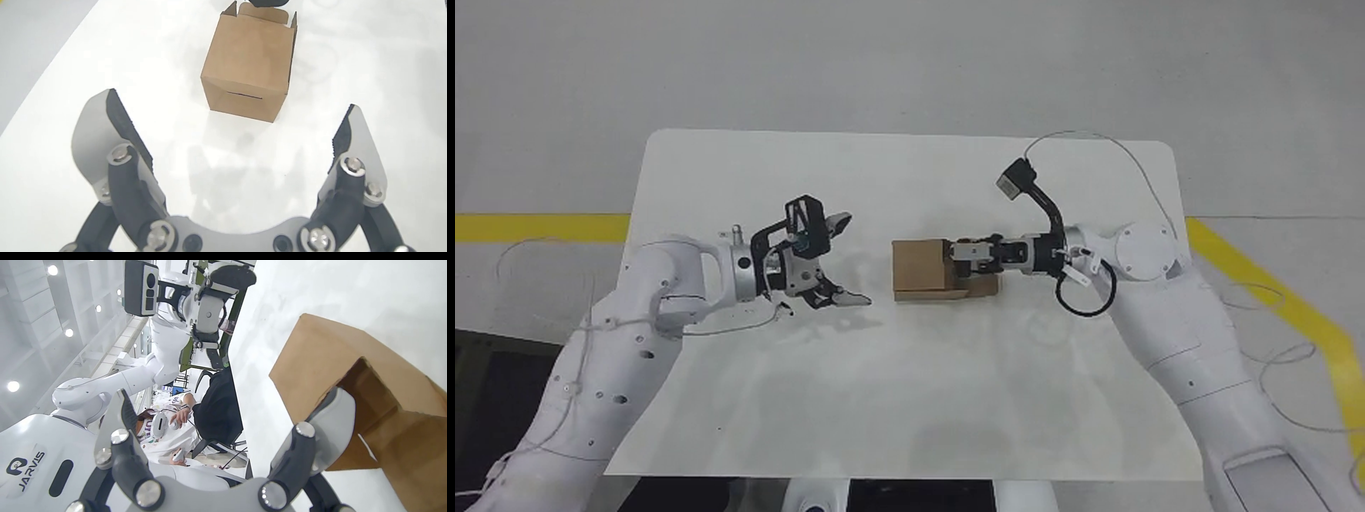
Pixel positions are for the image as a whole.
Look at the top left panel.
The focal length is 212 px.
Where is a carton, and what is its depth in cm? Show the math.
Location: (249, 58)
Endpoints: (208, 51), (290, 69)
Span in pixels = √((290 − 208)² + (69 − 51)²) = 84 px
Real span ≈ 8.0 cm
Distance = focal length × real span ÷ span in pixels = 212 × 8.0 ÷ 84 = 20.2 cm
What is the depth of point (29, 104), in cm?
25.7
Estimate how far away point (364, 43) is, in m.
0.319
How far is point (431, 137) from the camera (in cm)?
25.8
